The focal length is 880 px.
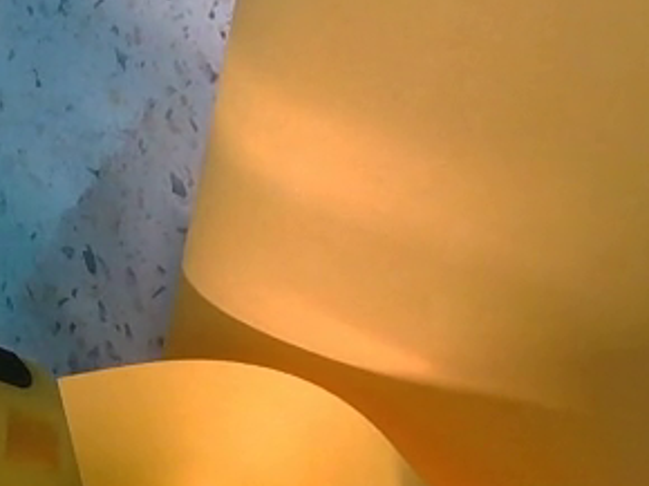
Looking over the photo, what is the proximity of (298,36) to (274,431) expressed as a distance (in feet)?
0.185

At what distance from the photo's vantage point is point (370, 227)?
11.8 centimetres

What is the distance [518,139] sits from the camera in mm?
106

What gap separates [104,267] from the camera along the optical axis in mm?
154

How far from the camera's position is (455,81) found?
0.109m

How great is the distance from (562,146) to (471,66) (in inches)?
0.59

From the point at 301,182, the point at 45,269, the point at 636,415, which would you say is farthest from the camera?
the point at 45,269

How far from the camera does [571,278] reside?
0.105m

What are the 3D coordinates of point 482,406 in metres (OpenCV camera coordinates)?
(0.020, 0.021, 0.113)

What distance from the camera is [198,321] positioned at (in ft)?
0.463

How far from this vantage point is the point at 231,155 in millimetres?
131

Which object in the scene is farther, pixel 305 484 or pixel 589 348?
pixel 305 484

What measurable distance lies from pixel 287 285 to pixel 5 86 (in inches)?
2.91

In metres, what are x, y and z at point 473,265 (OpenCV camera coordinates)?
(0.018, 0.003, 0.111)

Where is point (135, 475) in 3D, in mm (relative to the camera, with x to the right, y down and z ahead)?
(-31, 39, 143)

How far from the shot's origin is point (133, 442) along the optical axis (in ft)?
0.466

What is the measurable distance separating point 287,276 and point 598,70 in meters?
0.051

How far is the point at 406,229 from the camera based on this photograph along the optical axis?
0.116 meters

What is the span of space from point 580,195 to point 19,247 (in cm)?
11.0

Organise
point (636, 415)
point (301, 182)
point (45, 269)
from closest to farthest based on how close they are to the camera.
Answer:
point (636, 415) → point (301, 182) → point (45, 269)

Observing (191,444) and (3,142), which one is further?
(3,142)

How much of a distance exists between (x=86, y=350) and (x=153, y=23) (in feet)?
0.202

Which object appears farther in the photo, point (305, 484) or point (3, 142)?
point (3, 142)
